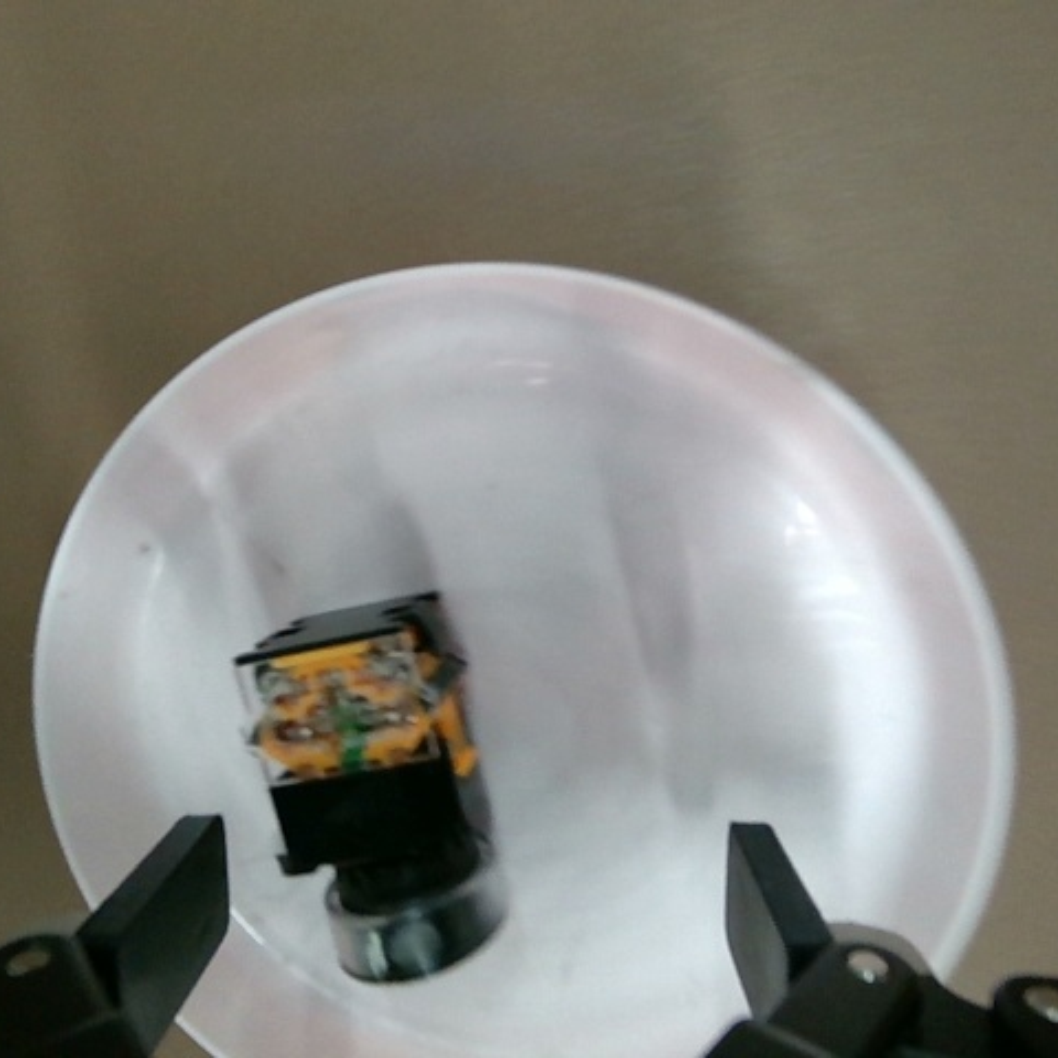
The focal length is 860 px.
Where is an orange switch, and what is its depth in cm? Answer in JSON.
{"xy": [362, 752], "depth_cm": 15.3}
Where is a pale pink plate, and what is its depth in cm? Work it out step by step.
Position in the image: (713, 554)
Endpoints: (36, 661), (1006, 661)
Span in pixels = 1006 - 36 = 970 px
Actual span ≈ 18.3 cm
Depth = focal length · actual span / span in pixels = 860 · 18.3 / 970 = 16.2 cm
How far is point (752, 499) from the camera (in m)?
0.157
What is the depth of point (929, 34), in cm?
14.5
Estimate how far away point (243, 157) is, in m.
0.161
